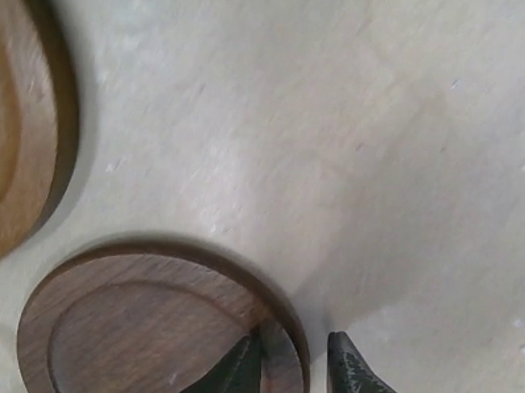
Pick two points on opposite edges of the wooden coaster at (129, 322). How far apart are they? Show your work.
True span ~ 8.8 cm
Edges: (17, 334), (307, 362)
Span in pixels = sqrt((307 - 17)**2 + (362 - 334)**2) = 291 px
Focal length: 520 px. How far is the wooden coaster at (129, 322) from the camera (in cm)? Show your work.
Depth = focal length * true span / span in pixels = 520 * 8.8 / 291 = 15.7 cm
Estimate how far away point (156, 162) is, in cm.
13.4
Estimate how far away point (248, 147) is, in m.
0.13
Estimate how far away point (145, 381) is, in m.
0.16
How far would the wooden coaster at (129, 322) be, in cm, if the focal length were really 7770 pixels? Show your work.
Depth = focal length * true span / span in pixels = 7770 * 8.8 / 291 = 235.0 cm
